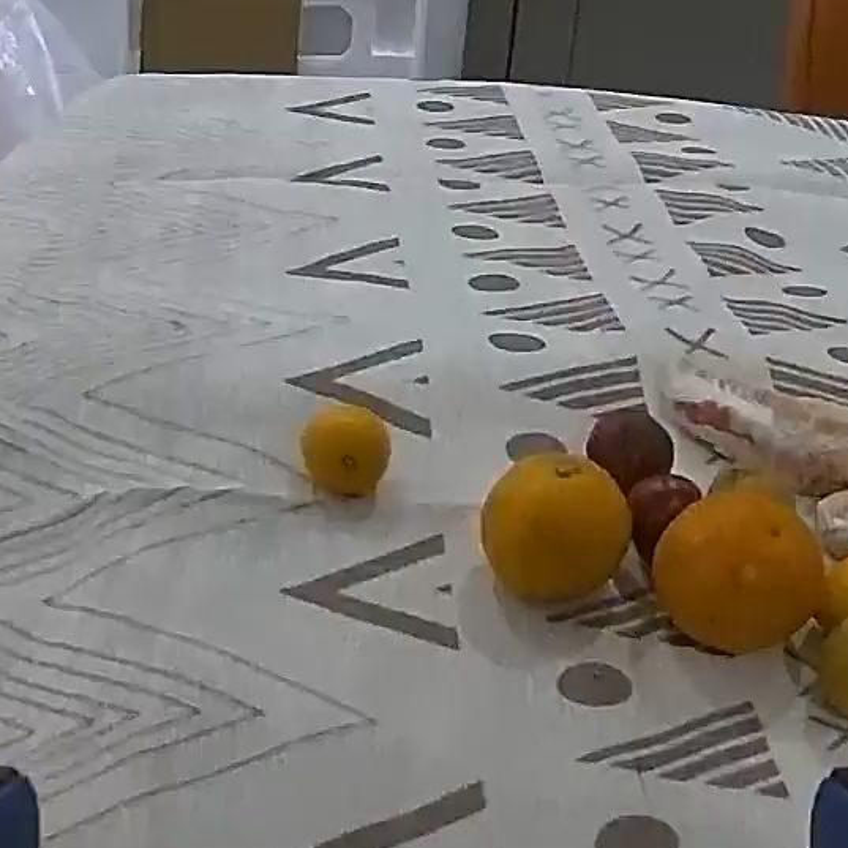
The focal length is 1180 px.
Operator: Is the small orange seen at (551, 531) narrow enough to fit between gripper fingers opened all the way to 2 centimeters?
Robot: No
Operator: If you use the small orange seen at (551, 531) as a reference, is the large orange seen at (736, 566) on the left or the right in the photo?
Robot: right
